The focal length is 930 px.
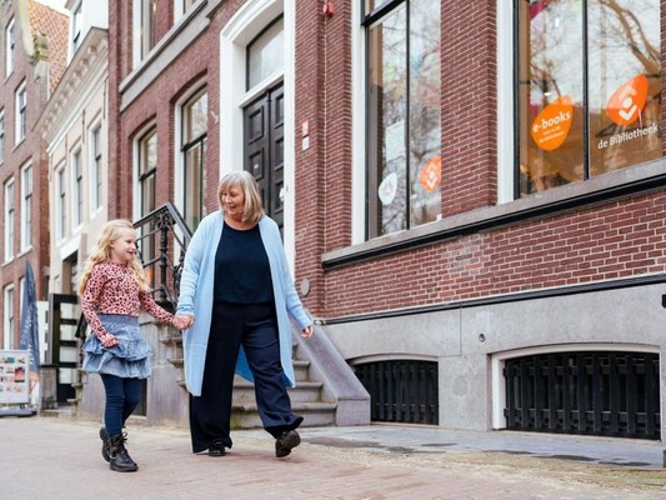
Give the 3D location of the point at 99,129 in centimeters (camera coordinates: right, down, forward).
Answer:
(-509, -262, 2025)

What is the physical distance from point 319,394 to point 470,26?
148 inches

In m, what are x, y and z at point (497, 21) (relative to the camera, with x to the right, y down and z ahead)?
(1.47, -2.03, 8.24)

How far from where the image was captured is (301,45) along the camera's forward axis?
36.4 ft

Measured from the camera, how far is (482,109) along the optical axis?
8.17 meters

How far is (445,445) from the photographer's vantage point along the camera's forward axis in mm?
6569

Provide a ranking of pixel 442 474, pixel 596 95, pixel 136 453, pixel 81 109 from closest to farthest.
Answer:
pixel 442 474, pixel 136 453, pixel 596 95, pixel 81 109

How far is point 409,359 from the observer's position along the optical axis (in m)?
8.97

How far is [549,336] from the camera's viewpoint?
23.4 ft

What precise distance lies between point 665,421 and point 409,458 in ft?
5.86

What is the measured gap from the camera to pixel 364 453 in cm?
604

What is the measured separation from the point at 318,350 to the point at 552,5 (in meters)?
4.16

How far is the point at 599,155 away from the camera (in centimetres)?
730

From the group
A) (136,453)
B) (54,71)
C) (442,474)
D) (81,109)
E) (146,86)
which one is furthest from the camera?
(54,71)

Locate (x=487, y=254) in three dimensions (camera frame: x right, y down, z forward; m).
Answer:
(1.33, 0.04, 7.97)

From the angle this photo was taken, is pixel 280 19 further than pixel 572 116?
Yes

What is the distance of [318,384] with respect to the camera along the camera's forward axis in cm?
902

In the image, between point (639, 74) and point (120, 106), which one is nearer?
point (639, 74)

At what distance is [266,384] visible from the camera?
563cm

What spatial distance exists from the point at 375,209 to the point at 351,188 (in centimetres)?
37

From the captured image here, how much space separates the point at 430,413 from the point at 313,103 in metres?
3.98

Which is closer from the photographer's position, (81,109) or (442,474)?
(442,474)

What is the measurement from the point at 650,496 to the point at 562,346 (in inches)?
115
